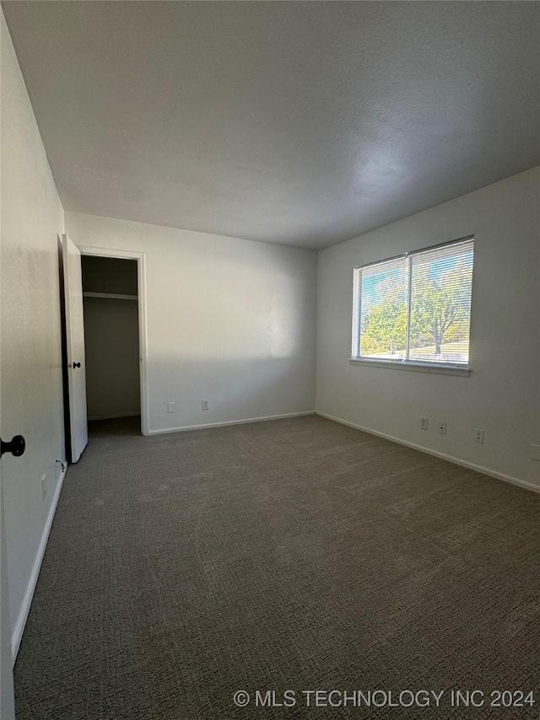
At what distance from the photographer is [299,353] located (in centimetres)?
493

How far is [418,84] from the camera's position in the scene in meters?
1.64

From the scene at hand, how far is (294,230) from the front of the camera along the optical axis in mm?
3947

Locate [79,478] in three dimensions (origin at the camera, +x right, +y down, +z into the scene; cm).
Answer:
(-161, 101, 270)

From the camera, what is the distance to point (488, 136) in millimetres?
2057

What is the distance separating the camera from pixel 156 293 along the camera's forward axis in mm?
3840

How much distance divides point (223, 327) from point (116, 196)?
1.88m

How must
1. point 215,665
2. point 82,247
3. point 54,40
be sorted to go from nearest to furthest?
point 215,665, point 54,40, point 82,247

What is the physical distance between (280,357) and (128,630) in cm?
371

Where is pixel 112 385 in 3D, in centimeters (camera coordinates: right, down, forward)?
(-243, 40, 490)

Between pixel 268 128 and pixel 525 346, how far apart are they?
254cm

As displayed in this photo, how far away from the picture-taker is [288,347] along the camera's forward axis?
4.82 metres

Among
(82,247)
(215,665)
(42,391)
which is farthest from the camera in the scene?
(82,247)

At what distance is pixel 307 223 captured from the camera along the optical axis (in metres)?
3.70

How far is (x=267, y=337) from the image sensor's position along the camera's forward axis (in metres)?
4.62

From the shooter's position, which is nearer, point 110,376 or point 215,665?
point 215,665

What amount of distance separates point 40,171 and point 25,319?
114 cm

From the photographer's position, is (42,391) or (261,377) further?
(261,377)

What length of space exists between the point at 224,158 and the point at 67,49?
1.07 m

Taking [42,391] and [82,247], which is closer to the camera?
[42,391]

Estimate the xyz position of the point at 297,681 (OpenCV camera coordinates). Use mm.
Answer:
(96, 1131, 1117)

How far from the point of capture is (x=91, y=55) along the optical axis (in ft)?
4.93

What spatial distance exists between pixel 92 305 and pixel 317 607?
15.7 ft
